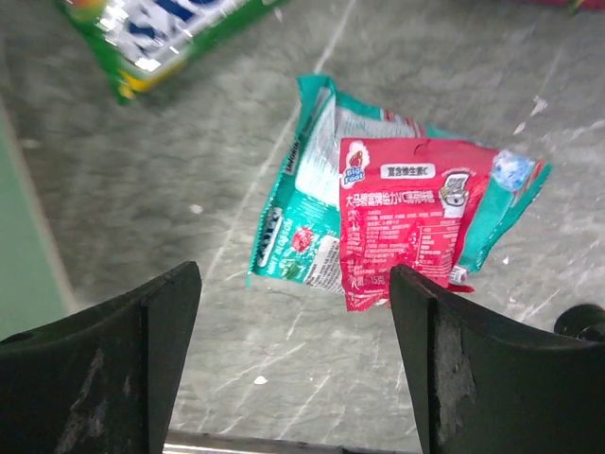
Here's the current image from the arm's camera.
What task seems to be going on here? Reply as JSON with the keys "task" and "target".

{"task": "picking up snack packets from a surface", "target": "probably the red packet or the teal packet under it"}

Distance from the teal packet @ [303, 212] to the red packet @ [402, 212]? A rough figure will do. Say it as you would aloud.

Six centimetres.

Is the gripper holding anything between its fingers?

No, nothing is gripped between the fingers.

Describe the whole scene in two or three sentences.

Two black gripper fingers reach in from the bottom of the view over a worn grey surface. In front of them a small red packet lies on top of a teal one, both with printed labels. Part of a green packet shows at the top left, and a bit of something red is at the top right edge.

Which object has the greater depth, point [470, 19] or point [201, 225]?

Point [201, 225].

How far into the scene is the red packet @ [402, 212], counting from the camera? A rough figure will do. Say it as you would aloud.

Twenty centimetres.

